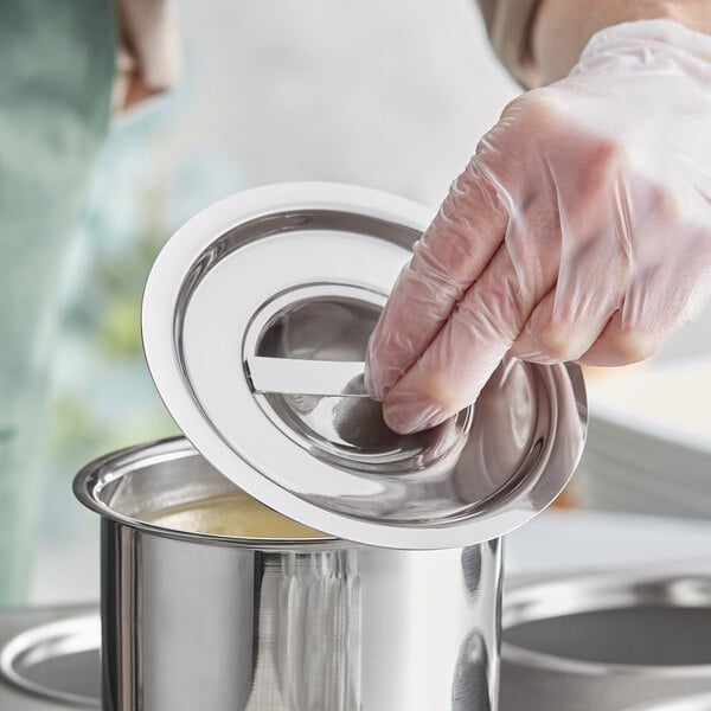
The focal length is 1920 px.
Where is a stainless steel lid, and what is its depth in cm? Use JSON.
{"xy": [303, 372], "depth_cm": 59.4}
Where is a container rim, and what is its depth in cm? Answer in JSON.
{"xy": [162, 454], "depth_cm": 60.3}
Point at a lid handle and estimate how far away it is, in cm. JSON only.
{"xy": [306, 377], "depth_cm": 59.4}
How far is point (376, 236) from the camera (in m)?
0.63
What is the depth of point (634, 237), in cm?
57.0
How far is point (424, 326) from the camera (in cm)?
59.7
